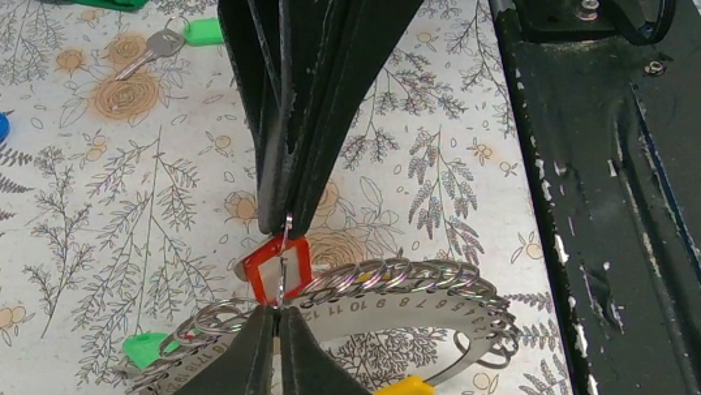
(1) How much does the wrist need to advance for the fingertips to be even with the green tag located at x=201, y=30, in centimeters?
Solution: 24.5 cm
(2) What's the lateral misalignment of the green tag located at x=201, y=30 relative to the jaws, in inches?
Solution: Left 2.1 in
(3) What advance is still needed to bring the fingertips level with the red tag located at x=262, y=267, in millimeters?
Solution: 11 mm
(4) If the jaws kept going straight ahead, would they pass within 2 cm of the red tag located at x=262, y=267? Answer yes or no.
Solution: Yes
